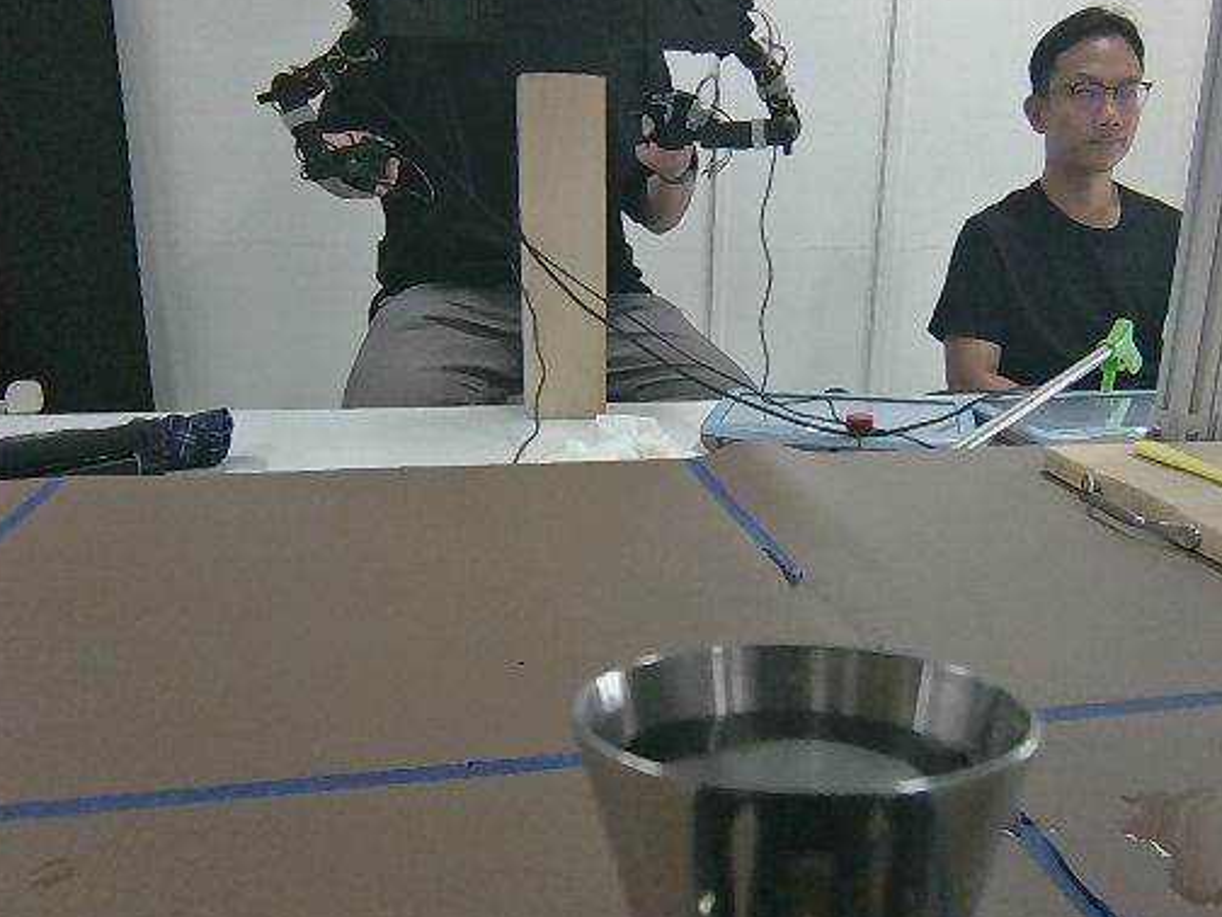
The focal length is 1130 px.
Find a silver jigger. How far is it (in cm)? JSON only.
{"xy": [808, 801], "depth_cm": 14.6}
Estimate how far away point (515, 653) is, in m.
0.474
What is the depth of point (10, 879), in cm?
32.0
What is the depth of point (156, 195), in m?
2.321
